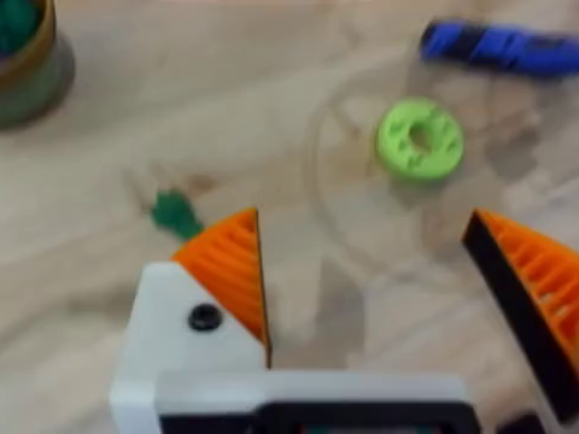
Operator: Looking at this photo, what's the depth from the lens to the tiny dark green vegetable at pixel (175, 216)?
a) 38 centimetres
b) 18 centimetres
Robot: a)
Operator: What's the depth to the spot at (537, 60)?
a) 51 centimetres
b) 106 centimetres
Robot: a)
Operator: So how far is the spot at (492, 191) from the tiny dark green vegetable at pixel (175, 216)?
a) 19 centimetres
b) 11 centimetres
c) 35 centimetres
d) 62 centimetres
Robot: c)
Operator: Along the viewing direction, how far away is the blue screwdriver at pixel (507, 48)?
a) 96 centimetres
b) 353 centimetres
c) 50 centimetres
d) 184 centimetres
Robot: c)
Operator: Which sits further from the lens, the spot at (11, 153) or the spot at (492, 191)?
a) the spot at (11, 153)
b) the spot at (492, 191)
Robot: b)
